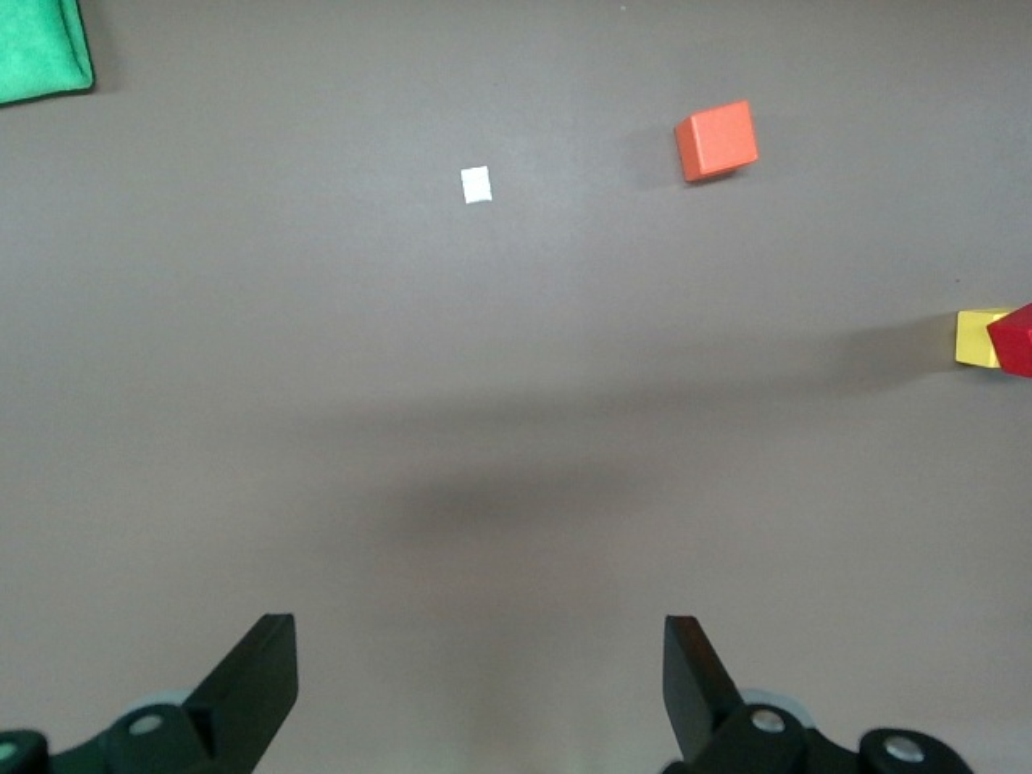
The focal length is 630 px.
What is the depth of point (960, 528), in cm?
64.1
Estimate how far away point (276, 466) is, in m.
0.608
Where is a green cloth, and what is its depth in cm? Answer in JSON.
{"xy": [44, 55], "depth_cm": 51.7}
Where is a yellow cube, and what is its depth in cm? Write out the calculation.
Position in the image: (976, 350)
Endpoints: (982, 366), (985, 310)
Size in the image = sqrt((985 - 982)**2 + (366 - 310)**2) = 56 px
Real size ~ 5.2 cm
Distance from the camera = focal length * real size / size in the image = 630 * 5.2 / 56 = 58.5 cm
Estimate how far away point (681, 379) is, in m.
0.603
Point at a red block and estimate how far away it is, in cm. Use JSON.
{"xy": [1008, 326], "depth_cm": 53.7}
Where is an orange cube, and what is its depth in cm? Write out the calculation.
Position in the image: (715, 137)
Endpoints: (680, 150), (753, 132)
Size in the image = sqrt((753 - 680)**2 + (150 - 132)**2) = 75 px
Real size ~ 6.1 cm
Distance from the camera = focal length * real size / size in the image = 630 * 6.1 / 75 = 51.2 cm
